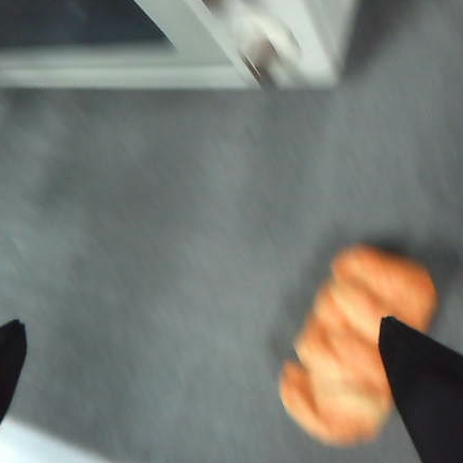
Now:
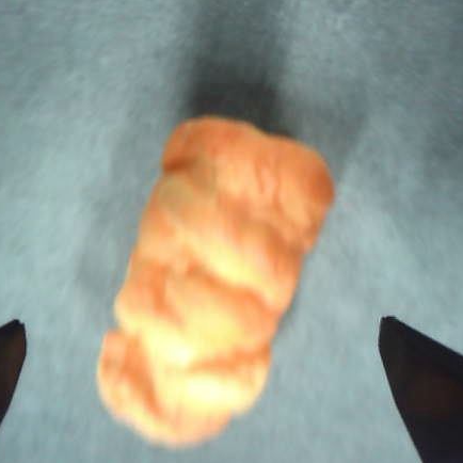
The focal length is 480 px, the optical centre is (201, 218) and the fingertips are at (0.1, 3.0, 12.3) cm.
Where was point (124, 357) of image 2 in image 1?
[296, 382]
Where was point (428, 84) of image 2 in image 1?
out of view
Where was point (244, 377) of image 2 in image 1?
[376, 401]
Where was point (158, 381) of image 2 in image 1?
[317, 397]
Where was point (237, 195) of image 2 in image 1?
[375, 288]
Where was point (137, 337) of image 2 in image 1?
[306, 369]
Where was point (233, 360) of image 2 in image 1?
[369, 388]
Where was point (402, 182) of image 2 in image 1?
out of view
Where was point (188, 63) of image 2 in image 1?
[355, 230]
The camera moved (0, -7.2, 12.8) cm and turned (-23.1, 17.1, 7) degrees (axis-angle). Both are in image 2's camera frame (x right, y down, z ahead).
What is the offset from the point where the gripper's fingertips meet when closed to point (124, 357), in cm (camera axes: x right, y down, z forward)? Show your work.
Match in image 1: (296, 382)
Lens distortion: small
Without the rotation = (296, 382) rotated by (23.1, -17.1, -7) degrees = (155, 177)
Disparity in y = 177 - 357 = -180 px
Pixels from centre = 177 - 218 = -41 px
Depth = (focal length * move down - pixels from centre * move ahead) / disparity = (480 * (-7.2) - (-41) * 12.8) / (-180) = (-3456 - (-524.8)) / (-180) = -2931.2 / (-180) = 16.3 cm
Right of the camera = (x - centre x) * depth / focal length = (124 - 201) * 16.3 / 480 = -2.6 cm
Down from the camera = (y - centre y) * depth / focal length = (357 - 218) * 16.3 / 480 = 4.7 cm
From the fingertips = (right, down, depth) - fingertips = (-2.6, 4.7, 16.3) - (0.1, 3.0, 12.3) = (-2.7, 1.7, 4.0) cm
Between the fingers? no
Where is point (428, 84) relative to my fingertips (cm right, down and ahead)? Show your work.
Match in image 1: out of view, so can't triangulate
Estimated depth: about 16.6 cm
Right of the camera = (x - centre x) * depth / focal length = (428 - 201) * 16.6 / 480 = 7.9 cm
Down from the camera = (y - centre y) * depth / focal length = (84 - 218) * 16.6 / 480 = -4.6 cm
From the fingertips = (right, down, depth) - fingertips = (7.9, -4.6, 16.6) - (0.1, 3.0, 12.3) = (7.8, -7.6, 4.3) cm
Between the fingers? no
